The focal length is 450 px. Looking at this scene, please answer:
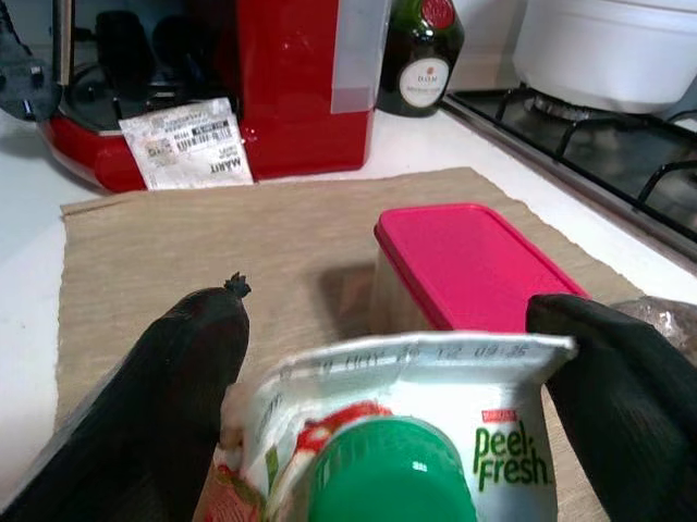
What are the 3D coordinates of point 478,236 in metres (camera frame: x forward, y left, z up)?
(0.193, -0.055, 0.011)

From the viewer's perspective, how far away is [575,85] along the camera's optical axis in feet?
1.441

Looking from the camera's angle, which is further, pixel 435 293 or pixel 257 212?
pixel 257 212

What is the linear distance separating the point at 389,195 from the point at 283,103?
4.08 inches

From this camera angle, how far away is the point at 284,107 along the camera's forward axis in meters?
0.311

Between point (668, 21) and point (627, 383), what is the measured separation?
1.528ft

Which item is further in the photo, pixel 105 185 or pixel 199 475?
pixel 105 185

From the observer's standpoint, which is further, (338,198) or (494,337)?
(338,198)

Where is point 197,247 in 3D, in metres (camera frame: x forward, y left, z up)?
(0.250, 0.088, 0.008)

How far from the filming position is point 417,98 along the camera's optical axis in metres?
0.476

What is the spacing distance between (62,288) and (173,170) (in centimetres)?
10.7

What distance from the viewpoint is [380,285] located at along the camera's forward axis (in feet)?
0.657

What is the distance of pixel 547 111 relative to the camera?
0.486 m

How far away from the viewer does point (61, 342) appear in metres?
0.193

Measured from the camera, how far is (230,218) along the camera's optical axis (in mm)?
278

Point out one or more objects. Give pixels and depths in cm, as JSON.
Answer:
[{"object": "carton", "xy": [404, 435], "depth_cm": 6.8}]

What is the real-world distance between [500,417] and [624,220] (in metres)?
0.346

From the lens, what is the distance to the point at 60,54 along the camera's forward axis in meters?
0.251
